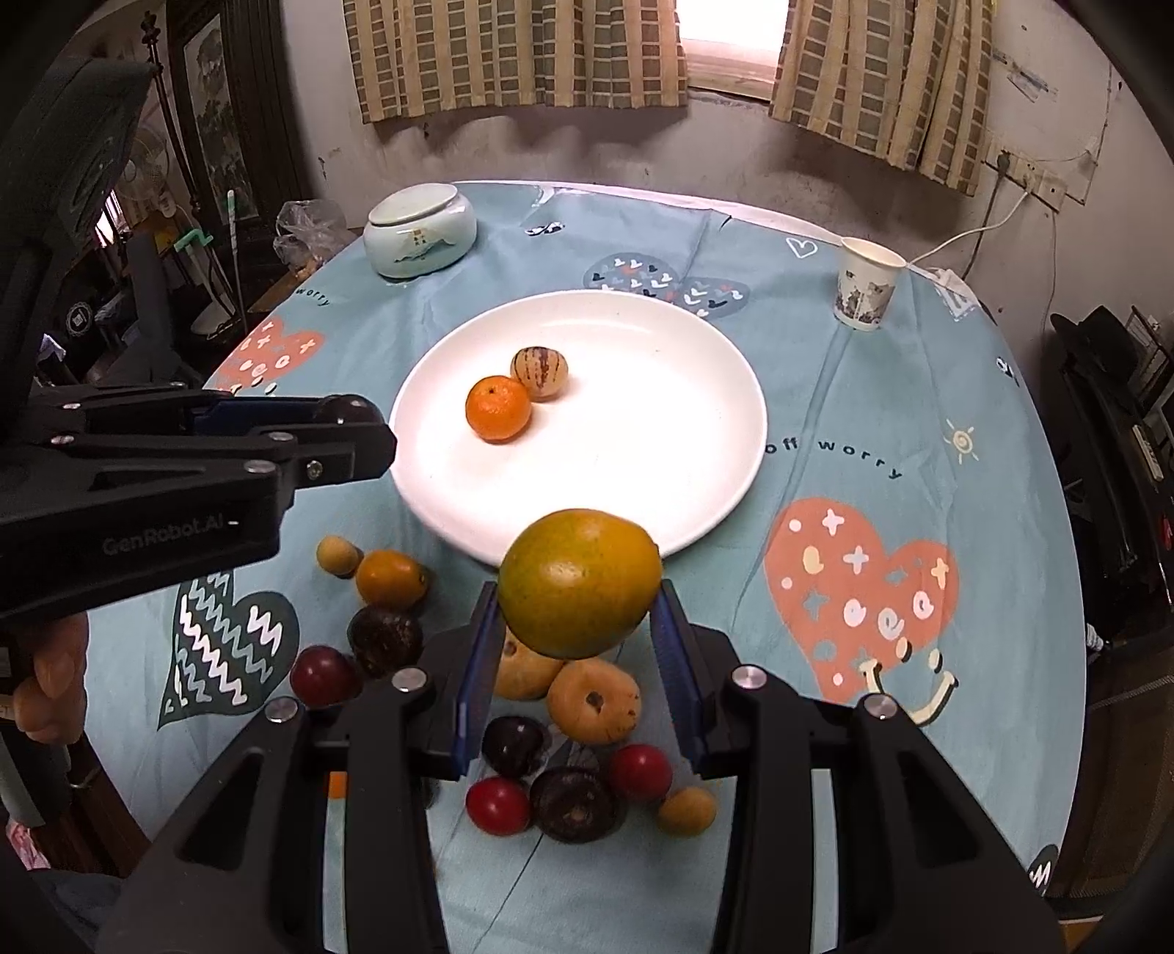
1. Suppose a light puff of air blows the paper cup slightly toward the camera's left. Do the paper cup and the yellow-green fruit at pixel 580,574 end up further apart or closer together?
closer together
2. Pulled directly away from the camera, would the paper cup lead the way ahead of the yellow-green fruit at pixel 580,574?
yes
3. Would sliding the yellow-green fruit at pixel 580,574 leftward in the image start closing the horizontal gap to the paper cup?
no
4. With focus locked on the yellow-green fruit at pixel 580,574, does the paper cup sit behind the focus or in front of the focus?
behind the focus
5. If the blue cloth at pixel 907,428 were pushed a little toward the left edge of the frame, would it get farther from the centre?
no
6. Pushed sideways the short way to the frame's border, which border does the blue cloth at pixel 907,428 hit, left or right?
right
